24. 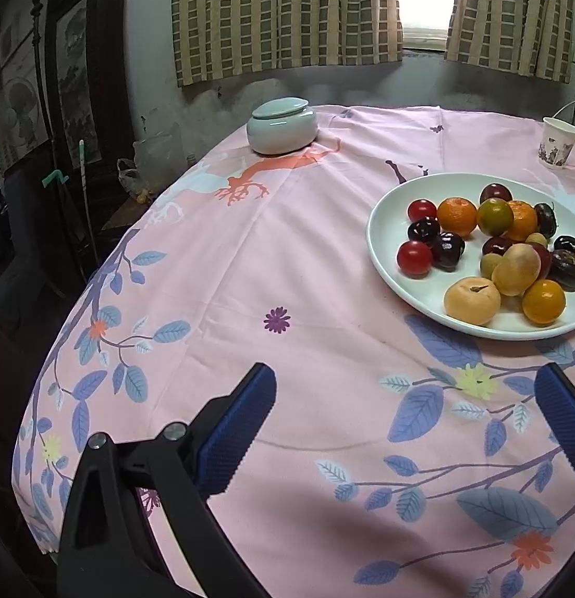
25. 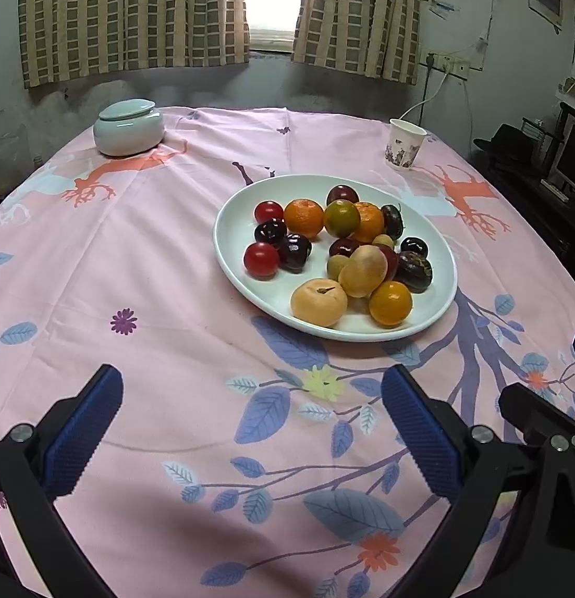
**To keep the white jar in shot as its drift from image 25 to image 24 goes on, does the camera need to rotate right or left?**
Right

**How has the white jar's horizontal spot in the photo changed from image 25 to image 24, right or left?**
Right

